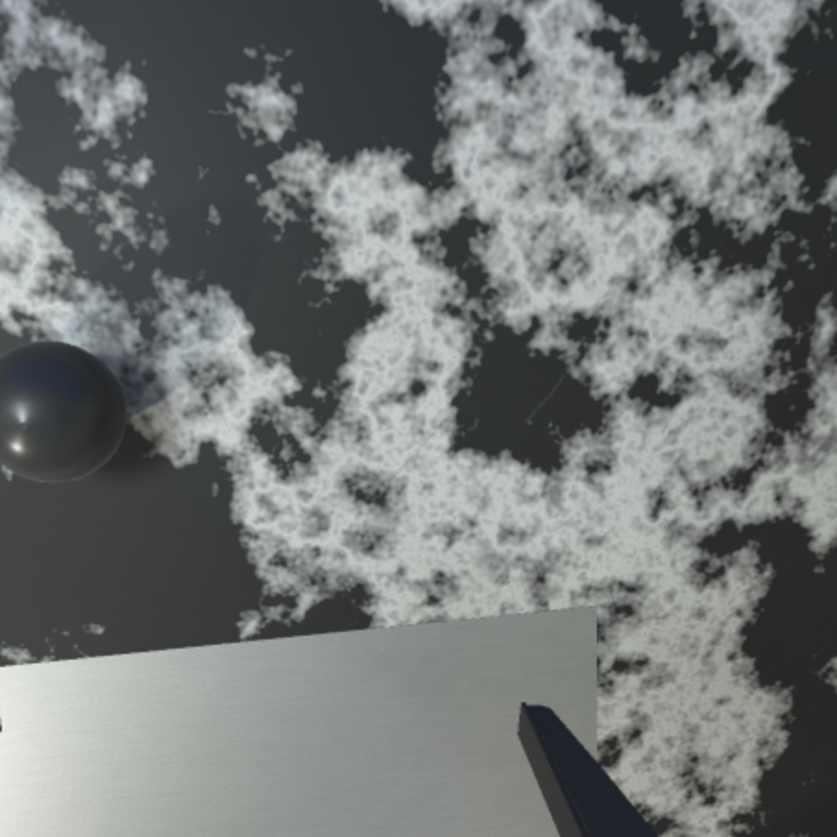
Say the depth of the ball. (Unit: mm)
177
In this image, is the spot at 305,806 less than 80 mm from the tips of the fingers?
No.
Before grasping, in my camera's picture, do I need to go up or down to point straight at the ball?
up
How far do I need to slide sideways to line up with the ball? (Unit: mm)
left: 61
